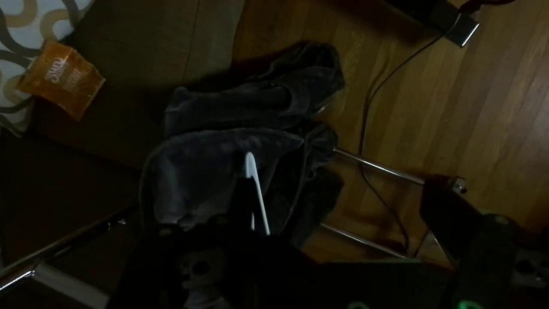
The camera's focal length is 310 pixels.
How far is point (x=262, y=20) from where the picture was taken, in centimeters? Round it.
Somewhere near 108cm.
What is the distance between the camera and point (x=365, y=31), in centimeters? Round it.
It's 103cm away.
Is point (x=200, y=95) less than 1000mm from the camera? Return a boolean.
true
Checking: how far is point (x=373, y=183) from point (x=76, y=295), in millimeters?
Straight line: 934mm.
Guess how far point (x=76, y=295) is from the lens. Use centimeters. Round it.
It's about 34cm away.
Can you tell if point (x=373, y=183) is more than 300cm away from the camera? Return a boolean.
false
